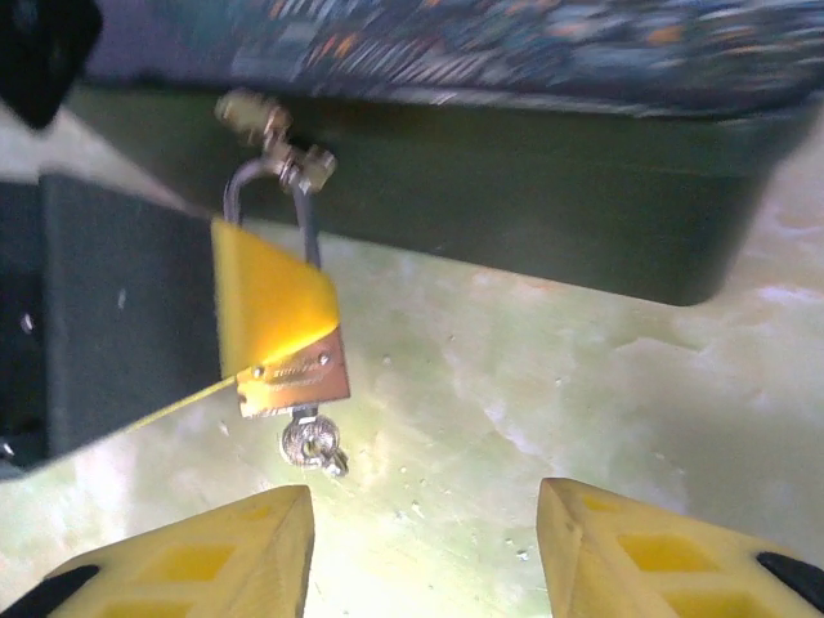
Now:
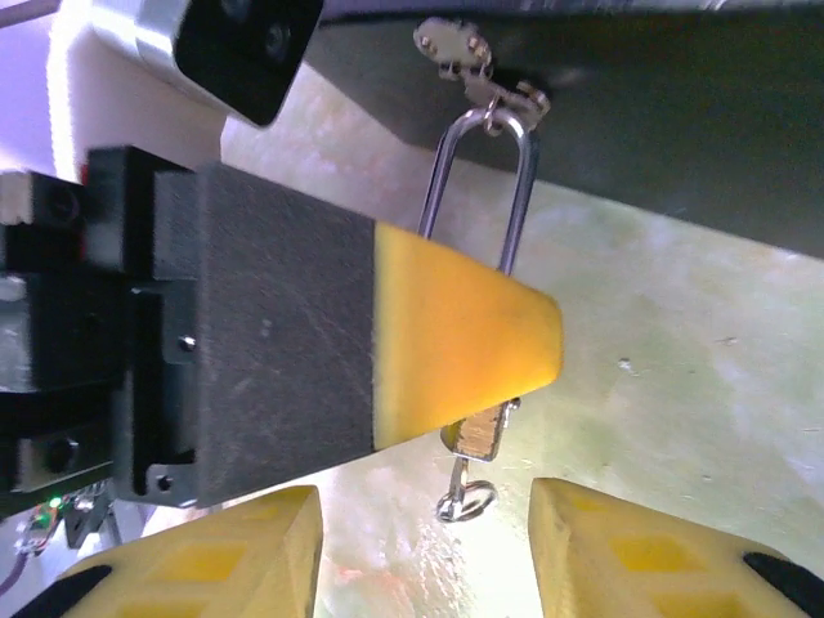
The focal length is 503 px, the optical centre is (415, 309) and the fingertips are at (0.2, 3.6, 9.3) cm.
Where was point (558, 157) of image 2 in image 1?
[335, 208]
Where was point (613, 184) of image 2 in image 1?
[377, 229]
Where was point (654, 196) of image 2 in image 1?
[407, 236]
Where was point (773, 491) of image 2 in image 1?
[477, 431]
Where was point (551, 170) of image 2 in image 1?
[328, 217]
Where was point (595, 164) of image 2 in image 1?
[364, 212]
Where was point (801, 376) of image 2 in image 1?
[489, 358]
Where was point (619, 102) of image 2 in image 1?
[390, 166]
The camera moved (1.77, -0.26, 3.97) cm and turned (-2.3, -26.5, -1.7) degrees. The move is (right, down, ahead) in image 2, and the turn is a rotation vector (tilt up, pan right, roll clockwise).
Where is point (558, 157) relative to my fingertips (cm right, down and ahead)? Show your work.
Same point in image 1: (335, 208)
Lens distortion: small
Without the rotation = (335, 208) rotated by (2.3, 26.5, 1.7) degrees = (577, 183)
Shift in y = 183 − 157 = 26 px
Pixels from centre = 183 − 309 = -126 px
Depth = (focal length × move down − pixels from centre × move ahead) / shift = (503 × (-0.26) − (-126) × 3.97) / 26 = (-130.78 − (-500.22)) / 26 = 369.44 / 26 = 14.2 cm
Right of the camera = (x − centre x) × depth / focal length = (558 − 415) × 14.2 / 503 = 4.0 cm
Down from the camera = (y − centre y) × depth / focal length = (157 − 309) × 14.2 / 503 = -4.3 cm
Offset = (right, down, depth) − fingertips = (4.0, -4.3, 14.2) − (0.2, 3.6, 9.3) = (3.8, -7.9, 4.9) cm
Would closing now pinch that exact spot? no
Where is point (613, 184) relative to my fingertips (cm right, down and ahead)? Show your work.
Same point in image 1: (377, 229)
Lens distortion: small
Without the rotation = (377, 229) rotated by (2.3, 26.5, 1.7) degrees = (624, 203)
Shift in y = 203 − 184 = 19 px
Pixels from centre = 203 − 309 = -106 px
Depth = (focal length × move down − pixels from centre × move ahead) / shift = (503 × (-0.26) − (-106) × 3.97) / 19 = (-130.78 − (-420.82)) / 19 = 290.04 / 19 = 15.3 cm
Right of the camera = (x − centre x) × depth / focal length = (613 − 415) × 15.3 / 503 = 6.0 cm
Down from the camera = (y − centre y) × depth / focal length = (184 − 309) × 15.3 / 503 = -3.8 cm
Offset = (right, down, depth) − fingertips = (6.0, -3.8, 15.3) − (0.2, 3.6, 9.3) = (5.8, -7.4, 6.0) cm
Would closing now pinch that exact spot? no
